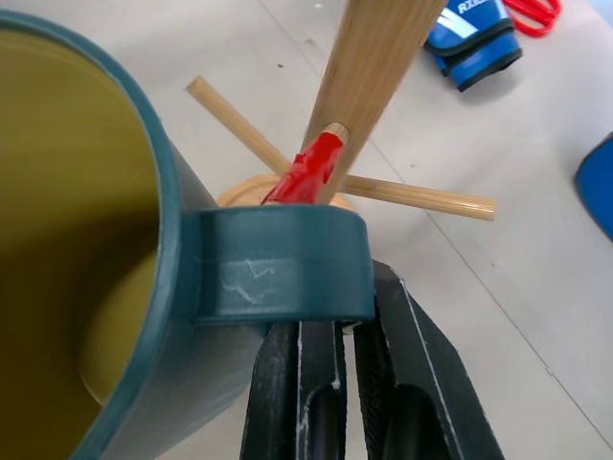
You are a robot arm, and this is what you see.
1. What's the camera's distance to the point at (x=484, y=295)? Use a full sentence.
The distance between the lens and the point at (x=484, y=295) is 0.300 m.
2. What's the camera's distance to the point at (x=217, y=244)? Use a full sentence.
The distance between the lens and the point at (x=217, y=244) is 0.065 m.
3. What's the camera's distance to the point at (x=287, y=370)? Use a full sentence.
The distance between the lens and the point at (x=287, y=370) is 0.063 m.
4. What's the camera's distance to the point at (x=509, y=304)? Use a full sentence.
The distance between the lens and the point at (x=509, y=304) is 0.301 m.
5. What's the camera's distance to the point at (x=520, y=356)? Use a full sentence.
The distance between the lens and the point at (x=520, y=356) is 0.290 m.
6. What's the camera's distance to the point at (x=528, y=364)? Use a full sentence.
The distance between the lens and the point at (x=528, y=364) is 0.289 m.
